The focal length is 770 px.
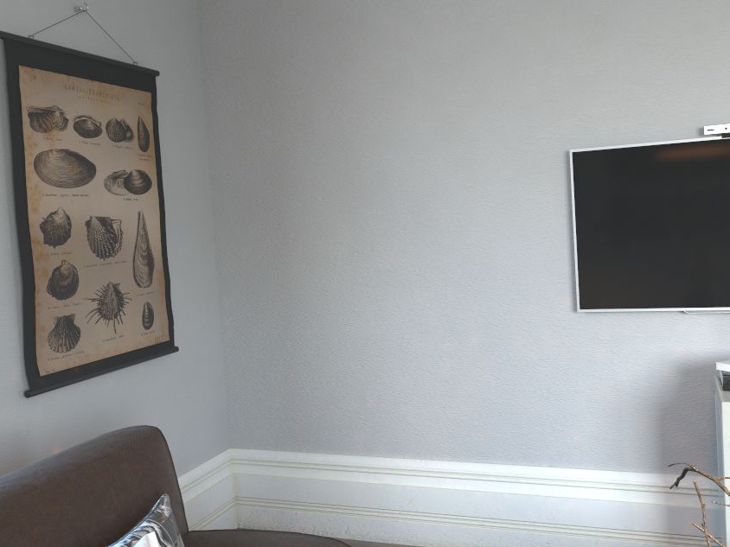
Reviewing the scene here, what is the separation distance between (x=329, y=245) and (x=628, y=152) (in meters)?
1.25

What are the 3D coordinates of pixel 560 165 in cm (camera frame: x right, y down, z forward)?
(74, -41, 289)

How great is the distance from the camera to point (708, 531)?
2.78 metres

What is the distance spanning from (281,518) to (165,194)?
1504mm

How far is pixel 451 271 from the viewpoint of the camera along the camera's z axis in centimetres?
308

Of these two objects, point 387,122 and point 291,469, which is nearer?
point 387,122

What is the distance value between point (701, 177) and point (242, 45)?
1.95m

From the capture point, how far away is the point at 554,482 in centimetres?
298

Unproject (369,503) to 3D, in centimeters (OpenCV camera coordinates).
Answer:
(2, 97, 326)

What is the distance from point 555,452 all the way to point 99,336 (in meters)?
1.77

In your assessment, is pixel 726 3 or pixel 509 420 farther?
pixel 509 420

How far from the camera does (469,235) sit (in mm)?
3042

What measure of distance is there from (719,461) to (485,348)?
91 centimetres

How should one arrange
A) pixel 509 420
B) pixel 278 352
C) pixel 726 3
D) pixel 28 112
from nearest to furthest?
pixel 28 112
pixel 726 3
pixel 509 420
pixel 278 352

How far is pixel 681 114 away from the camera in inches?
107

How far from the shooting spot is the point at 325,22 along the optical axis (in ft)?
10.4

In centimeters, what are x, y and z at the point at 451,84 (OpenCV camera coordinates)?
(34, -75, 301)

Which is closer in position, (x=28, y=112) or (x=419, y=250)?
(x=28, y=112)

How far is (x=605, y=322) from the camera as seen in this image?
2.88m

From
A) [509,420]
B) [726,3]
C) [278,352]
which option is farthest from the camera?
[278,352]

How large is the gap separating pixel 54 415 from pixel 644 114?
2306mm

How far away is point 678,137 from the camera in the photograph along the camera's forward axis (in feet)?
8.96

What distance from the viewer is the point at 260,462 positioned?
346 centimetres
